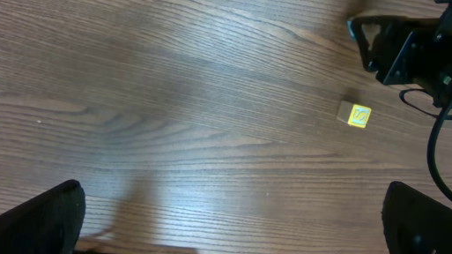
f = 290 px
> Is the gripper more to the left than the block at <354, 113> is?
yep
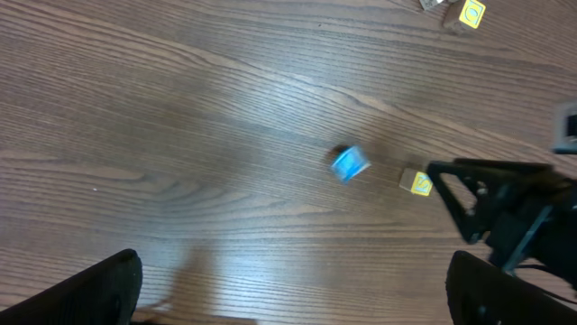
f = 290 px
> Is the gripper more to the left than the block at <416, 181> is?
yep
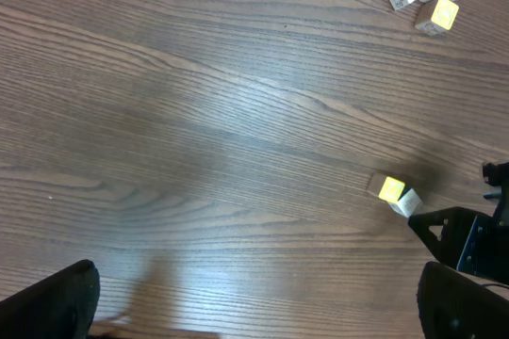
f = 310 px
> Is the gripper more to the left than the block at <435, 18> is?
yep
